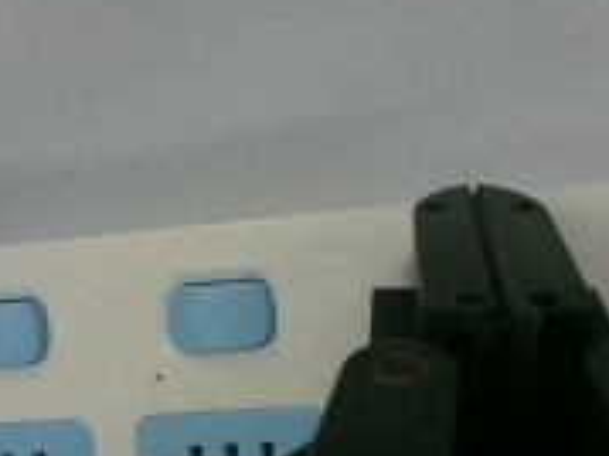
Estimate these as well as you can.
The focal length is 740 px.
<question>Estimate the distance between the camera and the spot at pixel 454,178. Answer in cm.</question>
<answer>The camera is separated from the spot at pixel 454,178 by 14.6 cm.</answer>
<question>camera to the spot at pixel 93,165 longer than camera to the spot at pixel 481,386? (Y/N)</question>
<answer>Y</answer>
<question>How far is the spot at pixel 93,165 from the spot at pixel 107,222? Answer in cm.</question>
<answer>The direct distance between the spot at pixel 93,165 and the spot at pixel 107,222 works out to 1.3 cm.</answer>
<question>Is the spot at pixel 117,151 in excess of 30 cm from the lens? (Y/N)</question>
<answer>N</answer>
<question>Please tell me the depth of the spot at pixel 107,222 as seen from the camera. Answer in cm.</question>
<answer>The camera is separated from the spot at pixel 107,222 by 16.9 cm.</answer>
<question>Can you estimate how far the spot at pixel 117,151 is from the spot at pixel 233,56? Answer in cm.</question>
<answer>The direct distance between the spot at pixel 233,56 and the spot at pixel 117,151 works out to 3.3 cm.</answer>
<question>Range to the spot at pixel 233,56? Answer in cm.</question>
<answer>The camera is separated from the spot at pixel 233,56 by 16.0 cm.</answer>
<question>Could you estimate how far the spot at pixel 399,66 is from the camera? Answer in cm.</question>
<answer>The depth of the spot at pixel 399,66 is 14.9 cm.</answer>
